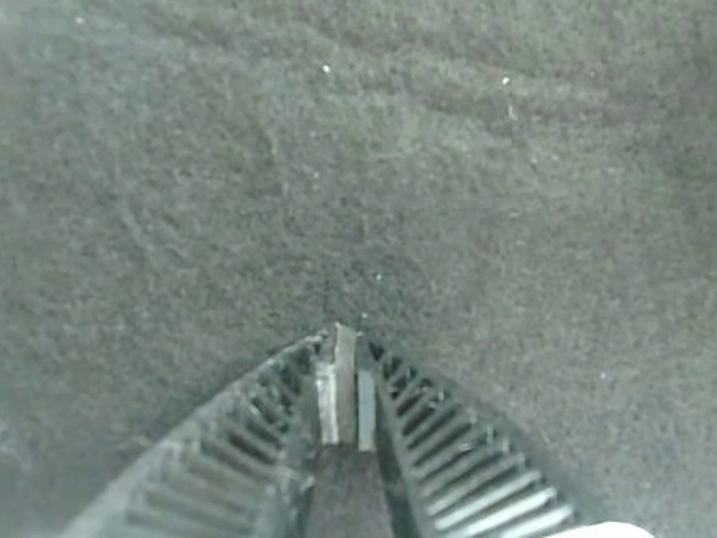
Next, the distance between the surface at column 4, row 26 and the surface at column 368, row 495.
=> Straight line: 0.12 m.
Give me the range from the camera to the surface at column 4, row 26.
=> The depth is 0.15 m.
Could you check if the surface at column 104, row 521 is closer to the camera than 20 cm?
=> yes
